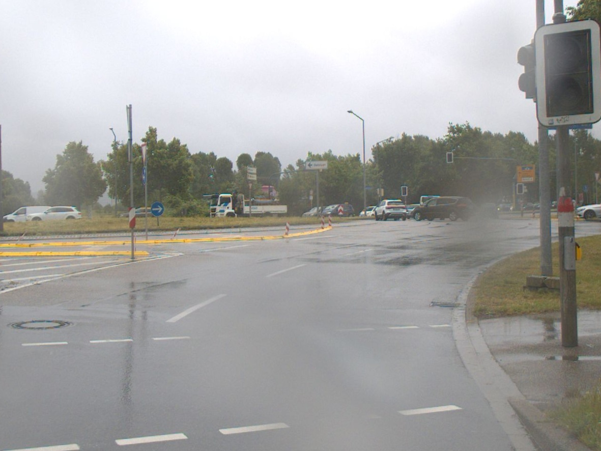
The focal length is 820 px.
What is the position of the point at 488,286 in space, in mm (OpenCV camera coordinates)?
(3038, 943, 13440)

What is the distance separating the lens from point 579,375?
23.7 ft

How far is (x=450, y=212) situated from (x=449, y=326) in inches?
1891

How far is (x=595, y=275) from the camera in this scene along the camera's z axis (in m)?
15.2

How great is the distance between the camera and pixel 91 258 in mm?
20586

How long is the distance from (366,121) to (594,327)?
36.3 meters

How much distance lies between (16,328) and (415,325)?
4843 millimetres

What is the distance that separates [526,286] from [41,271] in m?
9.95

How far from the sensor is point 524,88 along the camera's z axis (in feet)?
28.4

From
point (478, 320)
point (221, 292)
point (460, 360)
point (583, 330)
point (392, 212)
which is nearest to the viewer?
point (460, 360)

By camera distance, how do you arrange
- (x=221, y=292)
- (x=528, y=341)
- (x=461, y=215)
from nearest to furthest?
(x=528, y=341)
(x=221, y=292)
(x=461, y=215)

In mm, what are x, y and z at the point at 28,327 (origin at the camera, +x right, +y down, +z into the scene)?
(-3238, 1156, 9705)

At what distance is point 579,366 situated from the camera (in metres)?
7.56

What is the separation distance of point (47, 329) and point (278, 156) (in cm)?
3691

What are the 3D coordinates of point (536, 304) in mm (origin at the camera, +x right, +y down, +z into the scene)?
(3195, 1022, 11280)

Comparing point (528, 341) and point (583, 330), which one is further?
point (583, 330)

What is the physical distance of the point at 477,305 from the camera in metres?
11.5

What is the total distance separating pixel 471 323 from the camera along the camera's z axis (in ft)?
34.2

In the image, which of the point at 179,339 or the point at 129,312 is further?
the point at 129,312

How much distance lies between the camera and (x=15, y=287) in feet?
45.0

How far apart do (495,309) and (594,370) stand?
3.75m

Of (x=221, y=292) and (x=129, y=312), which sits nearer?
(x=221, y=292)

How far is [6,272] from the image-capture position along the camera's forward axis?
1677cm
